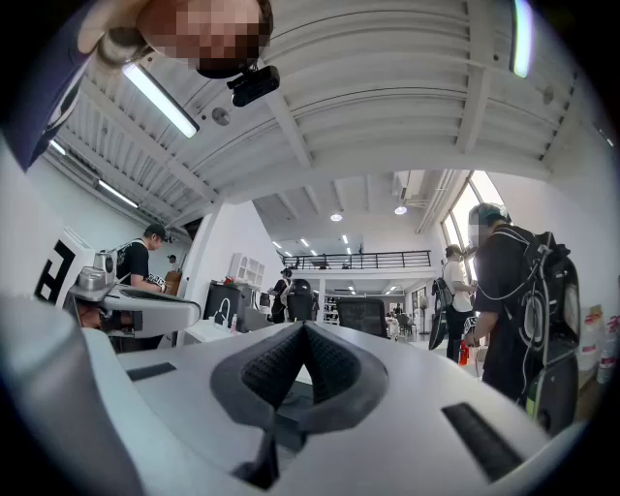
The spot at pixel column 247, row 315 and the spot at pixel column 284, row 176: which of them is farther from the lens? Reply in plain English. Looking at the spot at pixel column 247, row 315 and the spot at pixel column 284, row 176, the one further back is the spot at pixel column 284, row 176.
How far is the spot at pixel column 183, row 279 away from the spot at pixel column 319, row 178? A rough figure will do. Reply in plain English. Straight-line distance, the spot at pixel column 183, row 279 to the spot at pixel column 319, row 178: 2.8m.
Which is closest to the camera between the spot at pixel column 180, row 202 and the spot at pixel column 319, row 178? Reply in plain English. Weighing the spot at pixel column 180, row 202 against the spot at pixel column 319, row 178 for camera distance, the nearer is the spot at pixel column 319, row 178.
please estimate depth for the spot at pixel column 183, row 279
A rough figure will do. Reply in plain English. The z-distance from the camera to the spot at pixel column 183, row 279 is 2.1m.
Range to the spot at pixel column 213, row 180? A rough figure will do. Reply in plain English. Relative to the camera, the spot at pixel column 213, row 180 sits at a depth of 2.1m.
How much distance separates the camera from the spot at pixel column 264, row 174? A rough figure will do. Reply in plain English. The depth at the spot at pixel column 264, row 174 is 1.9m.
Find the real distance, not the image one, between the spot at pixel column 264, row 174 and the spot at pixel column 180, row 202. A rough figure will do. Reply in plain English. Measured in 3D, the distance from the spot at pixel column 264, row 174 to the spot at pixel column 180, row 202 is 2.4m.
